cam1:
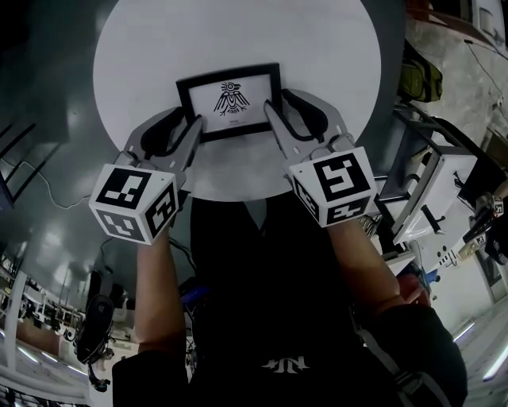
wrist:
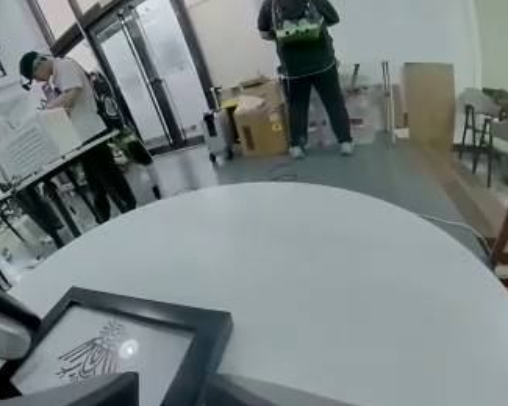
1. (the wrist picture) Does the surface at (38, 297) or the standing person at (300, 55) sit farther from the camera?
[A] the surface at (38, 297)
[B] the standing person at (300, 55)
B
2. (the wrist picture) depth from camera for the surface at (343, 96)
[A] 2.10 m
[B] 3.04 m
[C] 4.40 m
A
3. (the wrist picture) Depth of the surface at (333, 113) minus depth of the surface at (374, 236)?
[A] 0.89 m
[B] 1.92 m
B
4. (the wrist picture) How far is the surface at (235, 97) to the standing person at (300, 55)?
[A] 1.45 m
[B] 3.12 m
A
